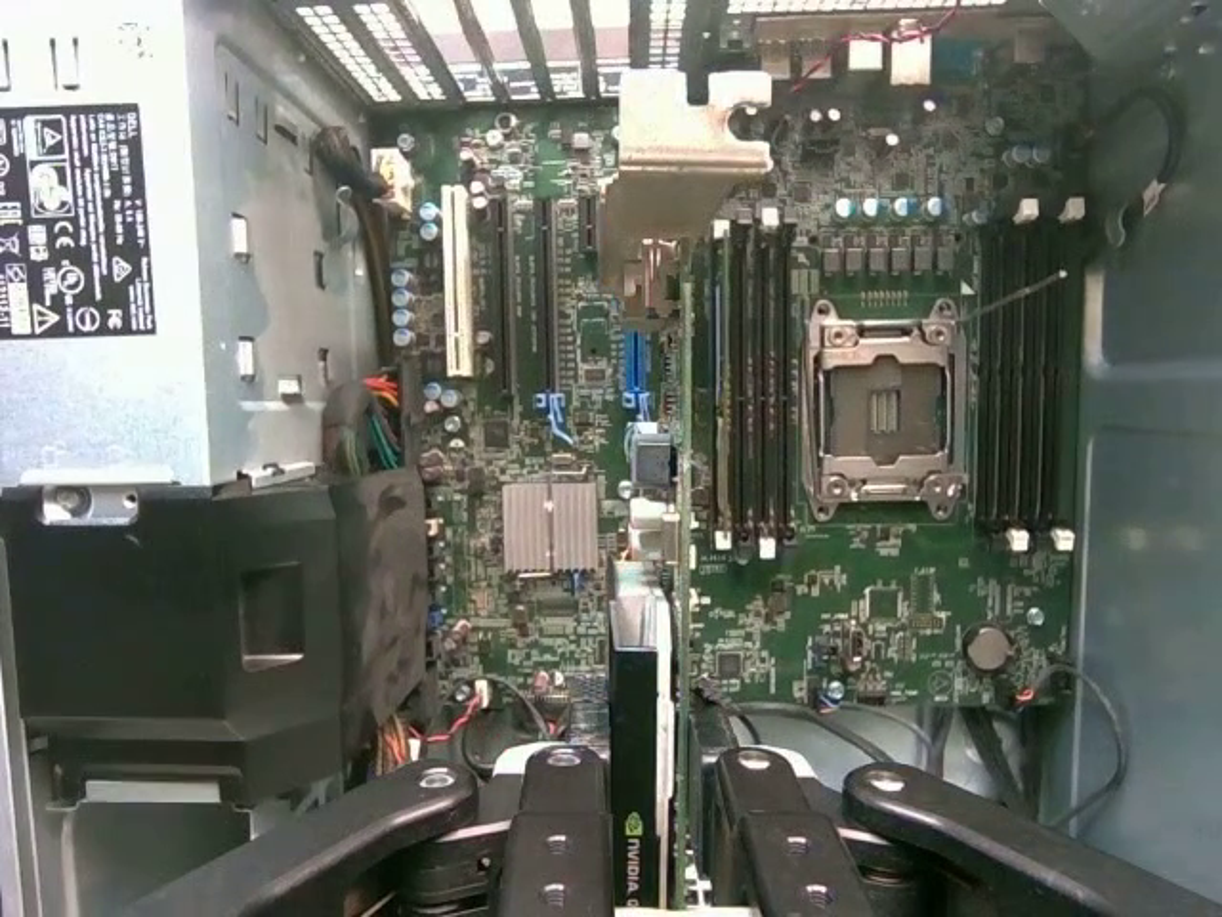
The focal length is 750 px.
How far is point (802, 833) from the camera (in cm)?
8.4
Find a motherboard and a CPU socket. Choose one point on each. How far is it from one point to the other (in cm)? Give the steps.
Motherboard: pixel (884, 339), depth ≈ 34.5 cm
CPU socket: pixel (884, 383), depth ≈ 34.7 cm
Offset across the image ≈ 2.0 cm
Depth offset = 34.7 - 34.5 = 0.2 cm
Distance = √(offset across the image² + depth offset²) = √(2.0² + 0.2²) = 2.0 cm
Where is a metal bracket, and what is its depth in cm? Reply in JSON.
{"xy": [680, 153], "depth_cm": 11.5}
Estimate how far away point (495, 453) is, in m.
0.36
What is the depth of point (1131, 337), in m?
0.32
